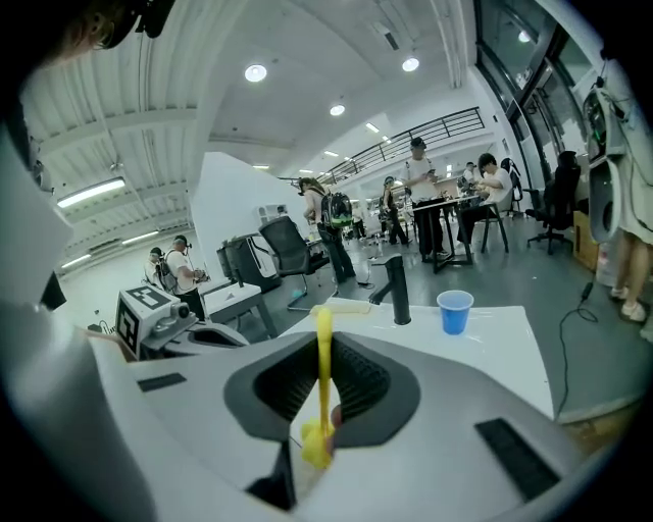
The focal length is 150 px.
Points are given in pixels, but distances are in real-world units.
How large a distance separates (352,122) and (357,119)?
0.24 m

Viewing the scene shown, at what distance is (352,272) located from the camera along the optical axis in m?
2.22

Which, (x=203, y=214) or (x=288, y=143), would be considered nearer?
(x=203, y=214)

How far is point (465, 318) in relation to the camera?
0.23 metres

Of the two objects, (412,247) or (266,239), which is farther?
(412,247)

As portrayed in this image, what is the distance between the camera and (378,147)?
5372 mm

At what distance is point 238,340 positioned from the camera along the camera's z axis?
176 mm

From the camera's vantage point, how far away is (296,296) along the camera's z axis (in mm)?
2029

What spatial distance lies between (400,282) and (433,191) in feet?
6.82

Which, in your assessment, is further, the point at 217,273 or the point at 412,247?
the point at 412,247

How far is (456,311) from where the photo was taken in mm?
234

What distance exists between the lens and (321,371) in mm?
93

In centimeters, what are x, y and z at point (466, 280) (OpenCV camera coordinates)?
(133.0, 24.1, 116.0)

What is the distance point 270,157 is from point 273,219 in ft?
22.02

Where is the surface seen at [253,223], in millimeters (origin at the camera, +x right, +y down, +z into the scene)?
(-1771, -767, 3429)

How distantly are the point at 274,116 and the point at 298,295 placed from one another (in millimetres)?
6208

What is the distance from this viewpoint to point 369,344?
8.0 cm

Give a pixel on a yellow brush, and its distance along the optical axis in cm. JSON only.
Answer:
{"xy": [323, 378], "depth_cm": 9.1}
